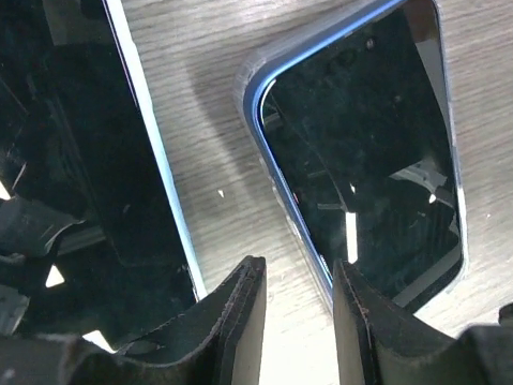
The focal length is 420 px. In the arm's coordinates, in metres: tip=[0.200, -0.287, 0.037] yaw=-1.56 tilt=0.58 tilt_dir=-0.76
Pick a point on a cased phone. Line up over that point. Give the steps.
Cased phone: at (360, 151)
Going straight down, the gripper lands at: (272, 237)
Offset right in the image ≈ 0.024 m
Offset up in the image ≈ 0.040 m
Image right, in the arm's axes = (cos(yaw), sin(yaw)) = (cos(-1.56), sin(-1.56)) = (0.011, -1.000)
Image up, in the arm's axes = (-sin(yaw), cos(yaw)) = (1.000, 0.011)
Move = offset right × image right + offset up × image up = 0.024 × (0.011, -1.000) + 0.040 × (1.000, 0.011) = (0.040, -0.024) m
New position = tip + move = (0.200, -0.287) + (0.040, -0.024) = (0.240, -0.311) m
Length of the move = √(0.040² + (-0.024)²) = 0.047 m
Already lined up (within 0.02 m)? 0.047 ≥ 0.02, so no
